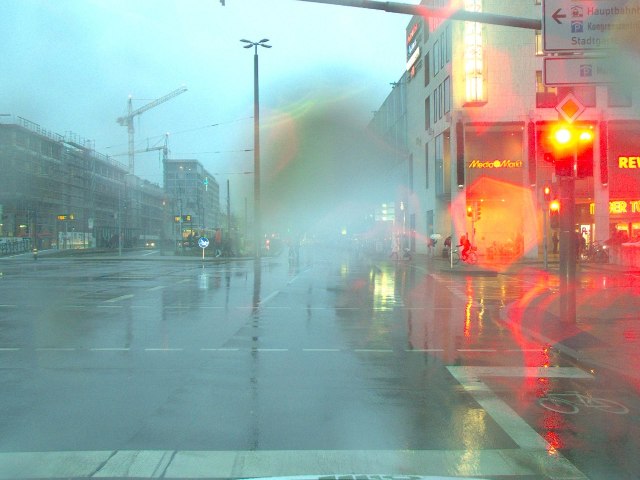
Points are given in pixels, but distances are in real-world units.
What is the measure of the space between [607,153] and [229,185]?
26635 mm

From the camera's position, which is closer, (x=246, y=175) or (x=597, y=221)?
(x=246, y=175)

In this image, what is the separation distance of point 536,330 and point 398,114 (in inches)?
1867

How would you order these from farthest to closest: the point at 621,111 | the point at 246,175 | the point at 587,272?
1. the point at 621,111
2. the point at 246,175
3. the point at 587,272

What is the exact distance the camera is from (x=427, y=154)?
180 feet

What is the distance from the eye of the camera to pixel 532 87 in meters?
11.4

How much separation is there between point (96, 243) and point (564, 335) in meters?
72.8

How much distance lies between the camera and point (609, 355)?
8.16 m

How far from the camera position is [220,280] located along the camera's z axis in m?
40.2

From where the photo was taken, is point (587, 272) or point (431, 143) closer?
point (587, 272)

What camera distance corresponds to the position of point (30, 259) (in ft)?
138

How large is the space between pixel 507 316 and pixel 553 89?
4.07 m

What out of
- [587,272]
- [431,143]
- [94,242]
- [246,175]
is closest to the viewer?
[587,272]

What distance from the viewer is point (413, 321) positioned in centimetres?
5691

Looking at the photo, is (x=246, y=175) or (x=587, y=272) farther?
(x=246, y=175)

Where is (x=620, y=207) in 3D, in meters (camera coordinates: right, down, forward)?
(24.16, -2.47, 51.40)

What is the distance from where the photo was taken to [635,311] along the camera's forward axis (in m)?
11.8

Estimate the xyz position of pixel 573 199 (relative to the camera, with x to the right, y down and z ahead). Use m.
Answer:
(20.46, -3.13, 51.57)

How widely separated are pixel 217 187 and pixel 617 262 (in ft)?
76.3

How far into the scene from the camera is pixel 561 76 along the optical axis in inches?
437

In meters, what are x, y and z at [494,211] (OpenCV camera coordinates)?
(14.06, -2.23, 51.77)

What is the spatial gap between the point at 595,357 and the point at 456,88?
5.42 meters

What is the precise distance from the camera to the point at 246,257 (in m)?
46.4
